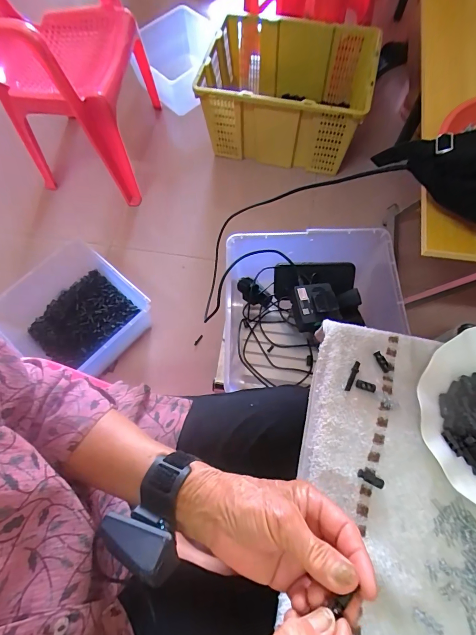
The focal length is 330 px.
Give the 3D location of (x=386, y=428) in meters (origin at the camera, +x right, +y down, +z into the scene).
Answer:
(0.156, 0.117, 0.351)

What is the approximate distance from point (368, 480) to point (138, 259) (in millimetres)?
879

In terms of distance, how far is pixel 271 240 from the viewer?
62.3 centimetres

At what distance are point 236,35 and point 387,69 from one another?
1.970 feet

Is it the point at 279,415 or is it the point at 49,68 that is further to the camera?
the point at 49,68

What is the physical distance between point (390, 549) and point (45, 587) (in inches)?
11.75

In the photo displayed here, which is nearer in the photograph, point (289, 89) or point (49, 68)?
point (49, 68)

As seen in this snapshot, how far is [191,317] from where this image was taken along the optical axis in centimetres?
94.2

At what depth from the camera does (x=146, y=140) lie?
1.250 meters

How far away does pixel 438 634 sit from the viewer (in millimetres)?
289

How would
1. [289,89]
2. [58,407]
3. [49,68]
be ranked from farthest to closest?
[289,89]
[49,68]
[58,407]

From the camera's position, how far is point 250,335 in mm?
699

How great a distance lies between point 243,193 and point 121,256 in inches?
21.24

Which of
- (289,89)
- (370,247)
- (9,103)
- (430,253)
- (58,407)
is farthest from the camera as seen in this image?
(289,89)

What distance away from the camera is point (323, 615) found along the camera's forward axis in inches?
8.31

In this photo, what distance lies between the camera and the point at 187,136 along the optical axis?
4.222 ft

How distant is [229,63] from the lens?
3.850 feet

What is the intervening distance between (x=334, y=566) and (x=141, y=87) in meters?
1.389

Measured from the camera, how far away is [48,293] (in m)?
0.982

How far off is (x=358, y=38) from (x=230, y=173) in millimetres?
559

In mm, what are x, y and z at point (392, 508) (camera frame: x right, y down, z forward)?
(152, 187, 326)

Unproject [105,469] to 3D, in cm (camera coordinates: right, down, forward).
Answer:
(-12.3, 14.0, 30.7)
